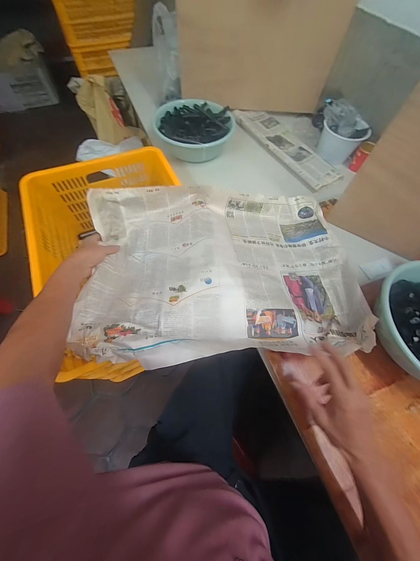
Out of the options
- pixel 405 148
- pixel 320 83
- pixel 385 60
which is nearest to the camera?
pixel 405 148

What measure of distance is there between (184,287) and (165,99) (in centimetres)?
94.0

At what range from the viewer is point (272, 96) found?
0.955 meters

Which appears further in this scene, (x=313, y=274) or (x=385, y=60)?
(x=385, y=60)

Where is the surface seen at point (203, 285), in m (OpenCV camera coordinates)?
(-0.015, 0.011, 0.475)

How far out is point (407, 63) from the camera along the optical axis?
2.124ft

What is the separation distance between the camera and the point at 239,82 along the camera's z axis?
0.923 m

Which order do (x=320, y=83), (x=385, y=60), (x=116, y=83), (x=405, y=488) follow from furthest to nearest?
(x=116, y=83), (x=320, y=83), (x=385, y=60), (x=405, y=488)

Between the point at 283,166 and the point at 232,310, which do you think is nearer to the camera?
the point at 232,310

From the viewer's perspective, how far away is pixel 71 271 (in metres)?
0.429

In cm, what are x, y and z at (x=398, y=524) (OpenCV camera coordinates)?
(24.7, 31.8, 27.8)

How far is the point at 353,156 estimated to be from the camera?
2.704ft

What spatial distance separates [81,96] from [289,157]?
1.352 meters

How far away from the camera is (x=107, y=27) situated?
1331 millimetres

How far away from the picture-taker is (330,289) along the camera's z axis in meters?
0.563

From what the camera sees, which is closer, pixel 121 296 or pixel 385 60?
pixel 121 296

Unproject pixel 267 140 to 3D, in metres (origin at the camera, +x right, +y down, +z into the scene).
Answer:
(0.235, -0.565, 0.860)

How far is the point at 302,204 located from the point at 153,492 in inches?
29.60

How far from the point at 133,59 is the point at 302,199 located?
124.5cm

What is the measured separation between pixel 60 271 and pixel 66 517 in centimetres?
36.0

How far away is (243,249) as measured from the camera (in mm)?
572

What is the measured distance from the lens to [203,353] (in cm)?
36.4

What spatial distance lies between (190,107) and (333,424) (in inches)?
41.43
